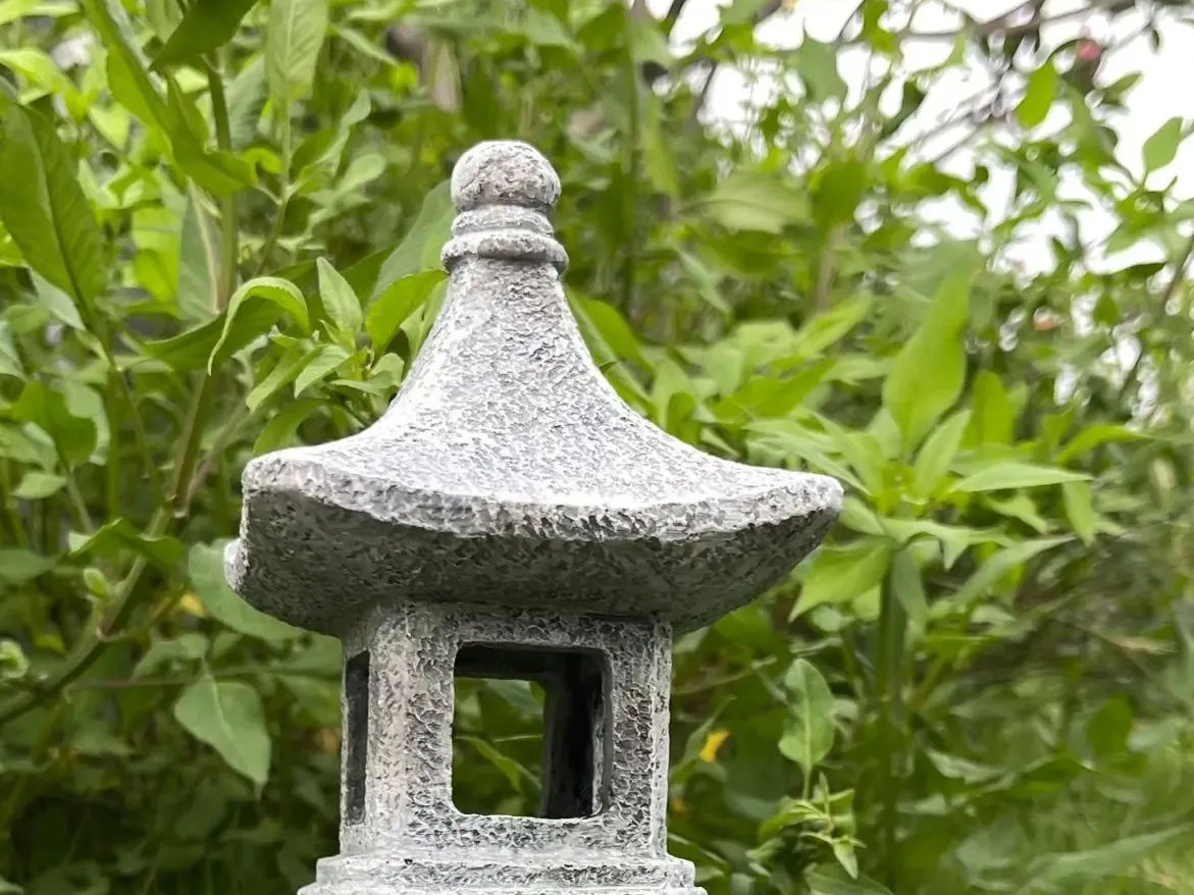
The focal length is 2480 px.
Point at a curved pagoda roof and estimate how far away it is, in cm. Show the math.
Position in the image: (515, 463)
Edges: (251, 463), (838, 492)
Span in pixels = √((838 − 251)² + (492 − 463)²) = 588 px
Actual span ≈ 13.9 cm
Depth = focal length × actual span / span in pixels = 2480 × 13.9 / 588 = 58.6 cm
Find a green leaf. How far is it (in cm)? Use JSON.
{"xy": [141, 81], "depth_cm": 59.1}
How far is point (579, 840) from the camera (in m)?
0.615
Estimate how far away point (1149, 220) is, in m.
0.787
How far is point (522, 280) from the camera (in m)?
0.613
